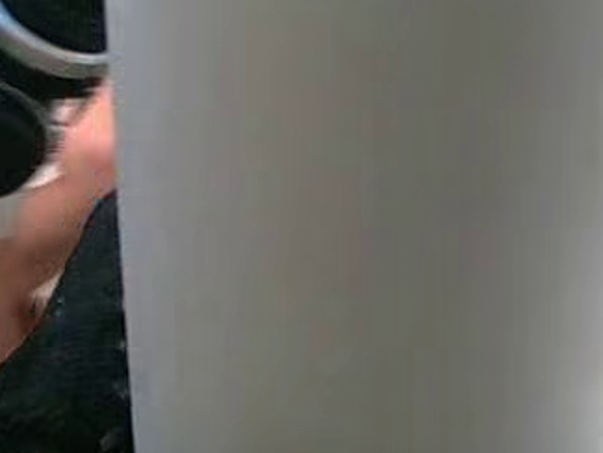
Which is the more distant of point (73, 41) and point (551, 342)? point (73, 41)
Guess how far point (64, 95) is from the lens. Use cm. 29.2 cm
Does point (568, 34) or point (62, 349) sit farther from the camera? point (62, 349)
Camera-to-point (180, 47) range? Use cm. 4.6 cm
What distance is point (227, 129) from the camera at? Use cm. 4.7 cm
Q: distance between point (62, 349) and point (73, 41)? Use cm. 22.9 cm
